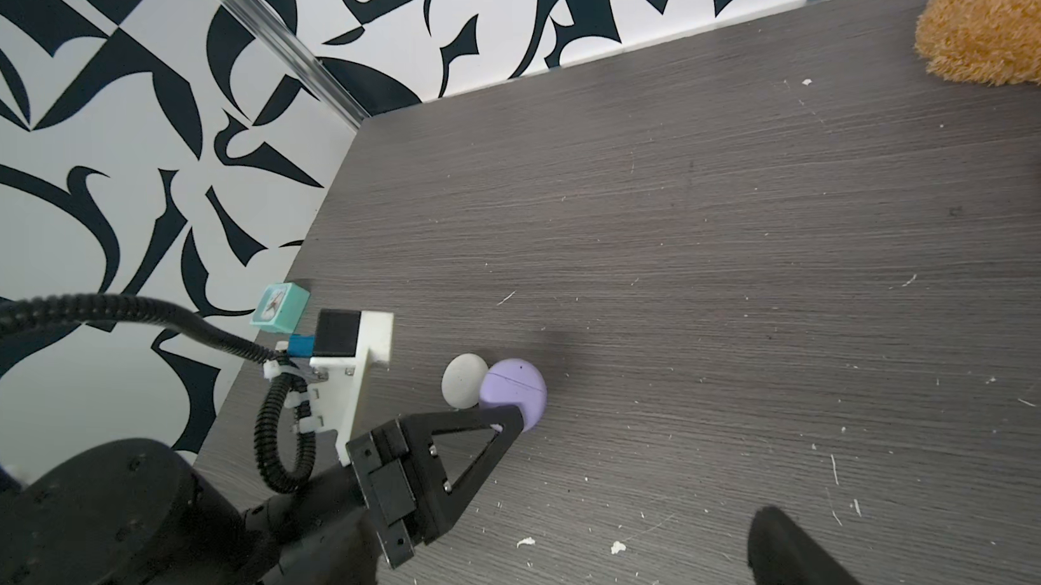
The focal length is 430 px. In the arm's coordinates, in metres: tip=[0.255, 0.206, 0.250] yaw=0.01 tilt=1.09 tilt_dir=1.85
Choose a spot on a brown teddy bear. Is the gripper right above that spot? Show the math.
Brown teddy bear: pixel (1033, 20)
Spot straight below the gripper: (732, 554)
Offset right in the picture ≈ 0.255 m
Offset up in the picture ≈ 0.274 m
Picture right, in the arm's axes = (cos(yaw), sin(yaw)) = (cos(0.01), sin(0.01)) = (1.000, 0.010)
Picture up, in the arm's axes = (-sin(yaw), cos(yaw)) = (-0.010, 1.000)
Move = offset right * picture right + offset up * picture up = 0.255 * (1.000, 0.010) + 0.274 * (-0.010, 1.000) = (0.252, 0.277) m
New position = tip + move = (0.255, 0.206) + (0.252, 0.277) = (0.507, 0.483) m
Distance to move = sqrt(0.252^2 + 0.277^2) = 0.374 m
Lined up (within 0.02 m)? 0.374 >= 0.02, so no
